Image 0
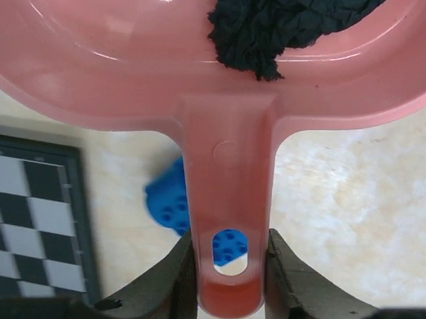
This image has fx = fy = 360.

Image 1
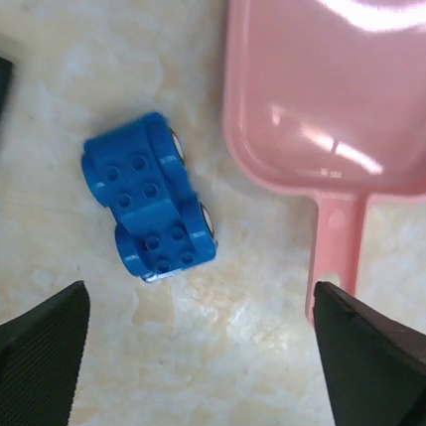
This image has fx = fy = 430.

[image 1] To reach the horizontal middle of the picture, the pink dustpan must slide left.
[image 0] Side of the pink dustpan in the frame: left.
